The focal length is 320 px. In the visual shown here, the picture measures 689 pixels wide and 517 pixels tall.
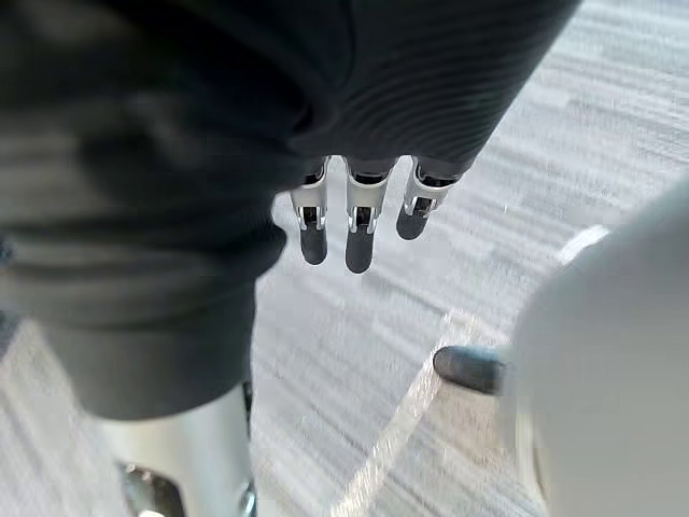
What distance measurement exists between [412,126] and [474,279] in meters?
0.524

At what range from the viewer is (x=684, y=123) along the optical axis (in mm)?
489

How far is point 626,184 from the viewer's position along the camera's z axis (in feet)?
1.632

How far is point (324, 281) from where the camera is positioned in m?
0.638

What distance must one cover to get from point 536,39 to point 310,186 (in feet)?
0.278

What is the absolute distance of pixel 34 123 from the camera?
0.032 meters

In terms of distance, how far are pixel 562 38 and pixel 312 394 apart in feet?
2.628

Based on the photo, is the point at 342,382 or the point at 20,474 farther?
the point at 20,474

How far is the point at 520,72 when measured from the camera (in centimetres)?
6.0

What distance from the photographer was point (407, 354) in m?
0.550

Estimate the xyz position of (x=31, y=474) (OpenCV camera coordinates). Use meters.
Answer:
(-0.759, 0.509, 0.783)

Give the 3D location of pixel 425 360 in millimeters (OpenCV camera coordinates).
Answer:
(148, 149, 537)

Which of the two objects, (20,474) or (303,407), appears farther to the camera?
(20,474)

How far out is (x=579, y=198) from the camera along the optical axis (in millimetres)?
516

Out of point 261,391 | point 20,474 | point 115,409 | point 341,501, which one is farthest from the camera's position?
point 20,474

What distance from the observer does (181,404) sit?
58mm

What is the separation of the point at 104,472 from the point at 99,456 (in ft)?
0.127

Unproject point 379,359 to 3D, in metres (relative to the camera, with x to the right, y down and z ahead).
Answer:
(0.075, 0.154, 0.563)

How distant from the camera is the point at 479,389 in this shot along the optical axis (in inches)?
19.60

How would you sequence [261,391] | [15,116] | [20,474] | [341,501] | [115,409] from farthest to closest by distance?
[20,474] > [261,391] > [341,501] > [115,409] > [15,116]

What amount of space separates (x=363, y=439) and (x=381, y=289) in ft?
0.841

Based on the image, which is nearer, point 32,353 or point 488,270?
point 488,270

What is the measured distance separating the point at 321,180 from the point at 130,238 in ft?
0.291
